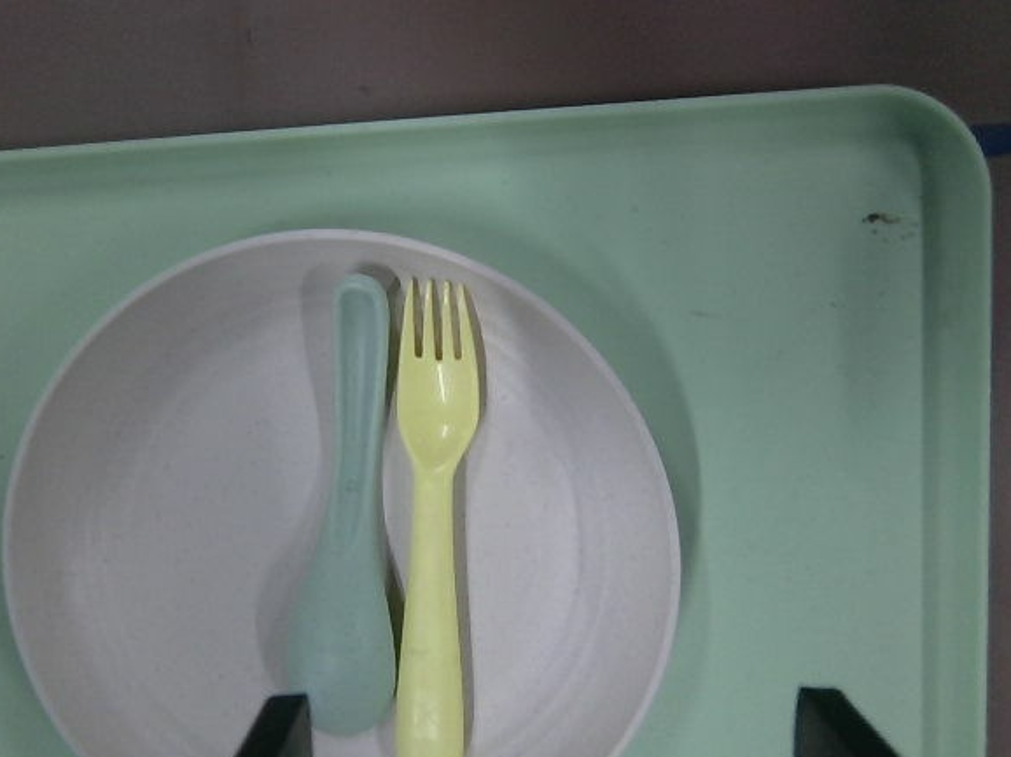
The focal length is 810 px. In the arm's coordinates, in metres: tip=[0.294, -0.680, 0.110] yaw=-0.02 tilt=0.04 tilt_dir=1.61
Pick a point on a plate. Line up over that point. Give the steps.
Plate: pixel (172, 476)
Spot straight below the gripper: (528, 579)
Gap right in the image ≈ -0.112 m
Gap up in the image ≈ 0.037 m
Image right, in the arm's axes = (cos(yaw), sin(yaw)) = (cos(-0.02), sin(-0.02)) = (1.000, -0.020)
Image up, in the arm's axes = (-sin(yaw), cos(yaw)) = (0.020, 1.000)
Move = gap right × image right + gap up × image up = -0.112 × (1.000, -0.020) + 0.037 × (0.020, 1.000) = (-0.111, 0.039) m
New position = tip + move = (0.294, -0.680) + (-0.111, 0.039) = (0.183, -0.641) m
Length of the move = √((-0.111)² + 0.039²) = 0.118 m
Lined up to begin with (within 0.02 m)? 0.118 ≥ 0.02, so no
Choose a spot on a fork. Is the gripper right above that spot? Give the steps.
Fork: pixel (439, 388)
Spot straight below the gripper: (528, 579)
Gap right in the image ≈ -0.025 m
Gap up in the image ≈ 0.063 m
Image right, in the arm's axes = (cos(yaw), sin(yaw)) = (cos(-0.02), sin(-0.02)) = (1.000, -0.020)
Image up, in the arm's axes = (-sin(yaw), cos(yaw)) = (0.020, 1.000)
Move = gap right × image right + gap up × image up = -0.025 × (1.000, -0.020) + 0.063 × (0.020, 1.000) = (-0.024, 0.064) m
New position = tip + move = (0.294, -0.680) + (-0.024, 0.064) = (0.270, -0.616) m
Length of the move = √((-0.024)² + 0.064²) = 0.068 m
Lined up (within 0.02 m)? 0.068 ≥ 0.02, so no
